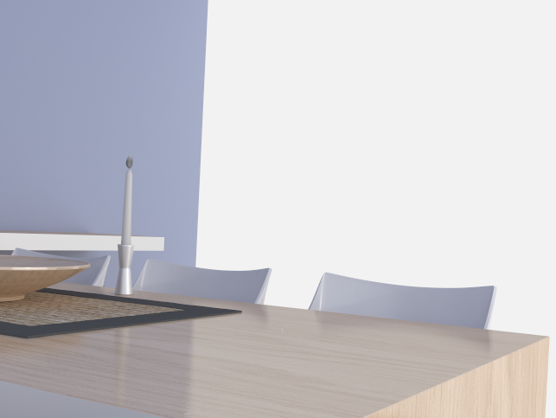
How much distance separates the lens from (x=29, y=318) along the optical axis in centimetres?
131

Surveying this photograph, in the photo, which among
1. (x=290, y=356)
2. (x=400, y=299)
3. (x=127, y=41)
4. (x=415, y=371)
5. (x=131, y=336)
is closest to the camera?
(x=415, y=371)

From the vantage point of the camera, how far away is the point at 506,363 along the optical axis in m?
1.21

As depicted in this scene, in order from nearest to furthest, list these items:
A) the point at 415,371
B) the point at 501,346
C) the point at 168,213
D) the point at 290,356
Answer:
the point at 415,371
the point at 290,356
the point at 501,346
the point at 168,213

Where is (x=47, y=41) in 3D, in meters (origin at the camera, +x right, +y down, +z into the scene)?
(-1.04, -0.75, 3.42)

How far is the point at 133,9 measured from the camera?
3922 millimetres

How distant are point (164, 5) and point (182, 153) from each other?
799 millimetres

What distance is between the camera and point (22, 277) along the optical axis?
144 centimetres

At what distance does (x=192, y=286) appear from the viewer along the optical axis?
225 centimetres

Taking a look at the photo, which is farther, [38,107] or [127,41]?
[127,41]

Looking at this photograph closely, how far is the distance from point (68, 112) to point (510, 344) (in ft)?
8.83

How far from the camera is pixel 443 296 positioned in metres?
1.88

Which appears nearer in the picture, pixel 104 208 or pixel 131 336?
pixel 131 336

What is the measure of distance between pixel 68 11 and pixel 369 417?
10.4 feet

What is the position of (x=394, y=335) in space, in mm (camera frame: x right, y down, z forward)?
(207, 225, 1371)

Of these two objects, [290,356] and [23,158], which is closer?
[290,356]

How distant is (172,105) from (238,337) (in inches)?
123

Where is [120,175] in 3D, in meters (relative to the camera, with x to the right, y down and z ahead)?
(-0.80, -0.17, 3.86)

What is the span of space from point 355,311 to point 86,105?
7.06 ft

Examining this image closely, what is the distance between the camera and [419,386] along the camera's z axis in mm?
911

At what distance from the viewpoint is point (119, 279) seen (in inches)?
73.3

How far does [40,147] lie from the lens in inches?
134

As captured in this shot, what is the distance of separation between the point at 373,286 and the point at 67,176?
6.64ft
